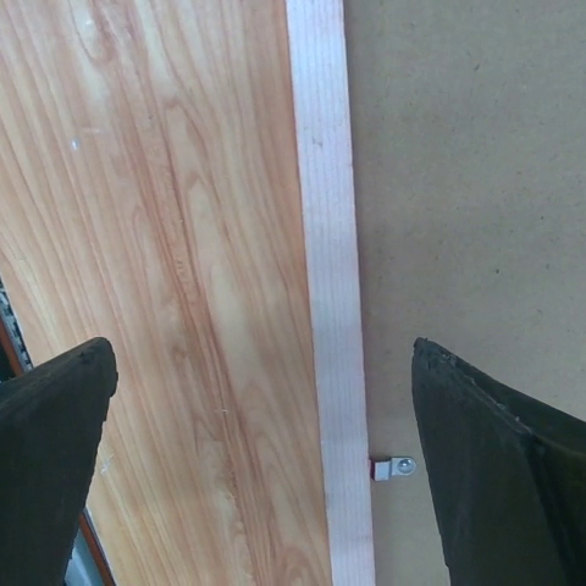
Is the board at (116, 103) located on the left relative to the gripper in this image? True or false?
true

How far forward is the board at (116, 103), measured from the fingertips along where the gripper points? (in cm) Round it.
7

